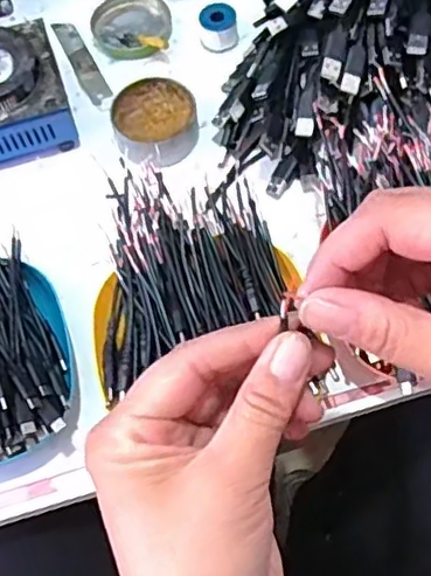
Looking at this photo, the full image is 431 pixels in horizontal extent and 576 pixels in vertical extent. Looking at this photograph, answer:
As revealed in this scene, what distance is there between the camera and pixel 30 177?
20.66 inches

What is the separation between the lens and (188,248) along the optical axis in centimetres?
43.5

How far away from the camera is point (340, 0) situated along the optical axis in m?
0.466

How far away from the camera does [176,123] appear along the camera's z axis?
1.718ft

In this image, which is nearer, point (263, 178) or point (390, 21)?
point (390, 21)

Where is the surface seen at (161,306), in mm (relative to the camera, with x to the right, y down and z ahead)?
(-32, 12, 417)

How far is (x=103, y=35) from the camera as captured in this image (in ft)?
1.943

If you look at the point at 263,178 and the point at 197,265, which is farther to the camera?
the point at 263,178

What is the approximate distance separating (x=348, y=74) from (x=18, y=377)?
29.2 centimetres

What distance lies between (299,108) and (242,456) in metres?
0.330

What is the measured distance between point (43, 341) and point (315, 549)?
0.434 m

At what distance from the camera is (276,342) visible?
24.6 cm

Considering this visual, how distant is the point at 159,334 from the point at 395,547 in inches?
12.73

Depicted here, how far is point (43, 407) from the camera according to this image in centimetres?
40.6

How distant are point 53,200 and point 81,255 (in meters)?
0.047

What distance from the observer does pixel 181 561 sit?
0.722ft

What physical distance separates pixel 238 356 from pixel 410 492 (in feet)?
1.223

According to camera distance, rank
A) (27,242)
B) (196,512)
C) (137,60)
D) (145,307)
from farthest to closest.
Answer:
(137,60)
(27,242)
(145,307)
(196,512)

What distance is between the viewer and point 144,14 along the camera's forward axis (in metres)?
0.599

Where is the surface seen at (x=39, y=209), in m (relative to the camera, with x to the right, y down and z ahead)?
(-0.131, -0.058, 0.522)

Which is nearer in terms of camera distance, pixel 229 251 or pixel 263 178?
pixel 229 251

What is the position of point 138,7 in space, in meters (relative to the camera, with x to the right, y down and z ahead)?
(-0.065, -0.237, 0.599)

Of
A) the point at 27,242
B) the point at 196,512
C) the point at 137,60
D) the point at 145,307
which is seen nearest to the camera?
the point at 196,512
